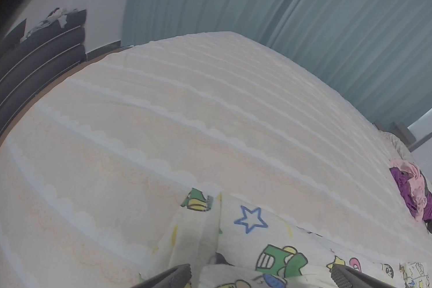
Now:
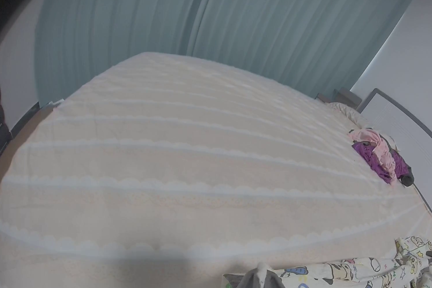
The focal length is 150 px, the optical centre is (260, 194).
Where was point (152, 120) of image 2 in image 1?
[230, 73]
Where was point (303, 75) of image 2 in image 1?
[367, 98]
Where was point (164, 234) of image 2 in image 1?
[216, 124]
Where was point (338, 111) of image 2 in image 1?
[390, 141]
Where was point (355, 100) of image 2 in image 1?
[409, 138]
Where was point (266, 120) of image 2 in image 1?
[317, 110]
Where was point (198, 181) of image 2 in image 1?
[251, 113]
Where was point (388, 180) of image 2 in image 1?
[413, 212]
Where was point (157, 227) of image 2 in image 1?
[213, 119]
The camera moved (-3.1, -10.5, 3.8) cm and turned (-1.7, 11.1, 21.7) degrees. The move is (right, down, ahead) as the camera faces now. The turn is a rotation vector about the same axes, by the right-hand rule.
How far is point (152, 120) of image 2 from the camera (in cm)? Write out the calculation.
In image 1: (230, 73)
Lens distortion: too large to triangulate
Depth: about 21.6 cm
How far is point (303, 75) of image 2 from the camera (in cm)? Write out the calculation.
In image 1: (367, 98)
Lens distortion: too large to triangulate
Depth: about 124.4 cm
